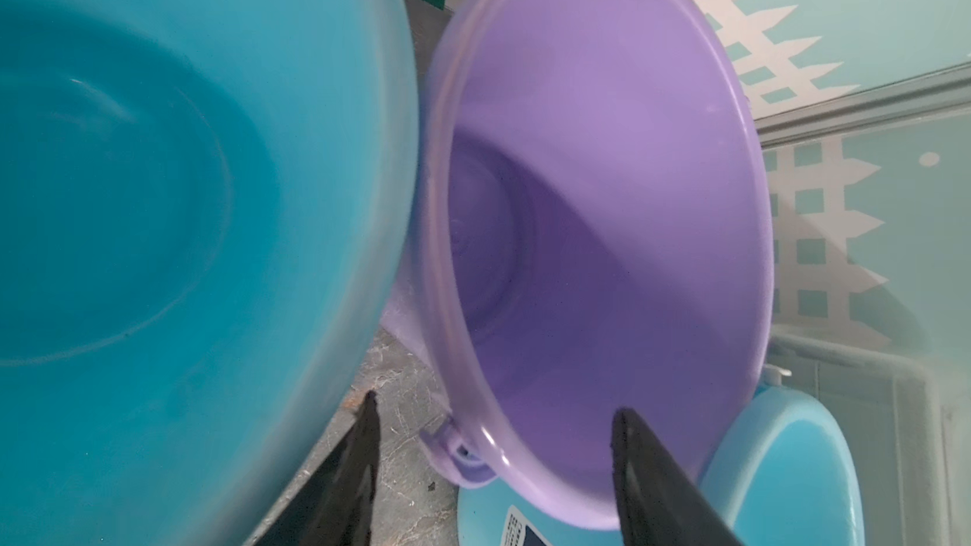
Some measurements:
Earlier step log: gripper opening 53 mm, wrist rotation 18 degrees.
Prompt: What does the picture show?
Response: A close view of blue and purple plastic buckets, with dark gripper fingers at the bottom edge.

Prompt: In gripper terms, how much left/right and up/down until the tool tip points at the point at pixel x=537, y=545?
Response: 0.9 in right; 5.3 in down

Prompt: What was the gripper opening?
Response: 53 mm

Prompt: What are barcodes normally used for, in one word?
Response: Scanning

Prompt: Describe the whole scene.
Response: A large teal-blue container fills the left side, and a purple one lies tilted in the middle with its open top facing the camera. A lighter blue container with a barcode label is at the bottom right, partly behind a dark gripper finger. Pale green panels with a white picket-fence pattern and a clear plastic bin are on the right, above a worn grey floor.

